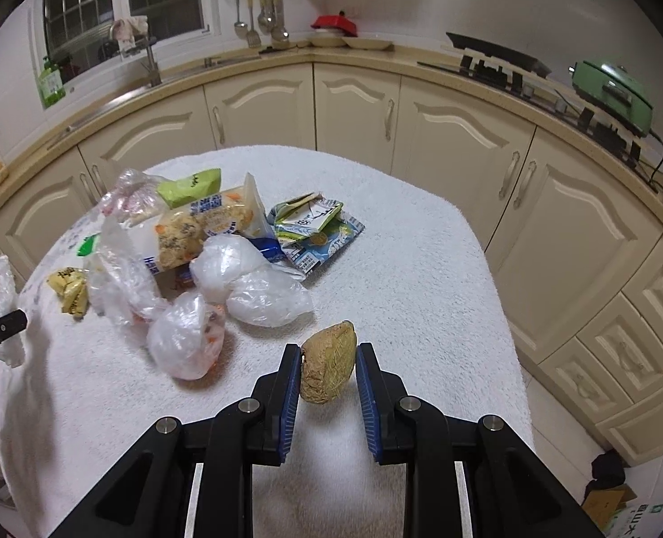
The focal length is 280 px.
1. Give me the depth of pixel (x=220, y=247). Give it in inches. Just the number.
6.3
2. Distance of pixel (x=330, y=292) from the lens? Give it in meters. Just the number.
0.193
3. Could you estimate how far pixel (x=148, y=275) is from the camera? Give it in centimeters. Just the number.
14.7
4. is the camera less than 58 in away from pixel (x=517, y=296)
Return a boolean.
True
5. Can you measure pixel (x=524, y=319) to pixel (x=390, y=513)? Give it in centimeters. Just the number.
85.3
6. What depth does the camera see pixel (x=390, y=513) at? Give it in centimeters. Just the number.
9.7
